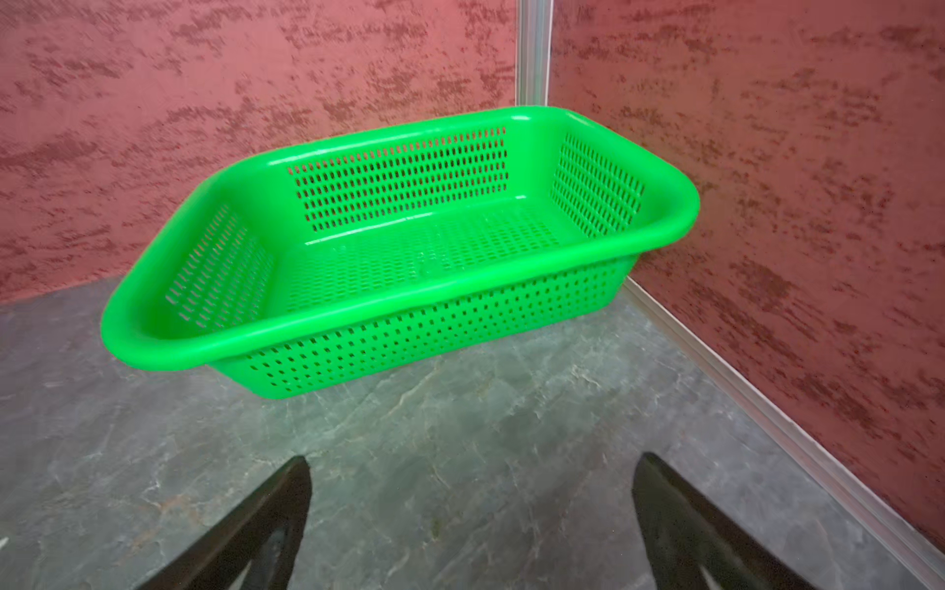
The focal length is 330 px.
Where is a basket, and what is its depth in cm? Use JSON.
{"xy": [358, 316], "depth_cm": 16.9}
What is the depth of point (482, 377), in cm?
24.7
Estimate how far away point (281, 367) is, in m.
0.20
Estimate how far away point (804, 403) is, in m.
0.24
